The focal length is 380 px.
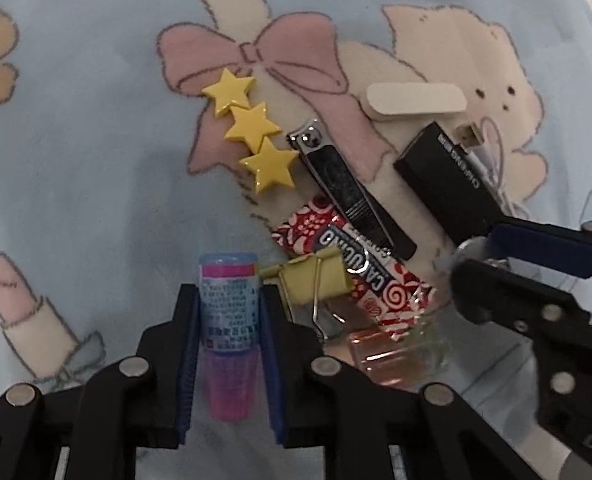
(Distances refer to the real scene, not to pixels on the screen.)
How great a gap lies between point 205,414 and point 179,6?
0.162 metres

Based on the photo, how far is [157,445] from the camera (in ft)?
0.216

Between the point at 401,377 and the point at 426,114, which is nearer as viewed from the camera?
the point at 401,377

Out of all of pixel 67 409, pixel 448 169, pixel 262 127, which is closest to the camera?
pixel 67 409

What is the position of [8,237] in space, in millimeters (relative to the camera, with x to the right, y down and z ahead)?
(-99, 2, 102)

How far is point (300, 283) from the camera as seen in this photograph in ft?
0.404

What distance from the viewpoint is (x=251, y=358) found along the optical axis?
109 millimetres

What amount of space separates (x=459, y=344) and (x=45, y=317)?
167 millimetres

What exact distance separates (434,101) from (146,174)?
0.419 feet

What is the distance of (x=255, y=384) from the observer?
0.116 m

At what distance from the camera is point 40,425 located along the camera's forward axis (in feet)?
0.188

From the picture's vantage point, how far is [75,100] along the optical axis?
114mm

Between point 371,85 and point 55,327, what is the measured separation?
0.503ft

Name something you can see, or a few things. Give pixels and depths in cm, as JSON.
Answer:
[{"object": "blue printed label", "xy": [228, 314], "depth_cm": 10.3}, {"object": "blue blanket", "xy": [7, 174], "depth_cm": 10.3}, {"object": "red candy packet", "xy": [348, 253], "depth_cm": 13.0}, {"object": "beige nail file", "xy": [414, 98], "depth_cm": 15.2}, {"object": "yellow three-star clip", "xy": [251, 135], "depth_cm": 12.8}, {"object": "yellow binder clip", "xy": [309, 283], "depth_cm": 12.3}]

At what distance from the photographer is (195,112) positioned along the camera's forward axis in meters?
0.128

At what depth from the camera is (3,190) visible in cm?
10.2

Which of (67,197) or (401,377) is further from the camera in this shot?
(401,377)

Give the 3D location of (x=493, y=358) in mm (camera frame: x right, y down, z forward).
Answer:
(99, 59, 160)
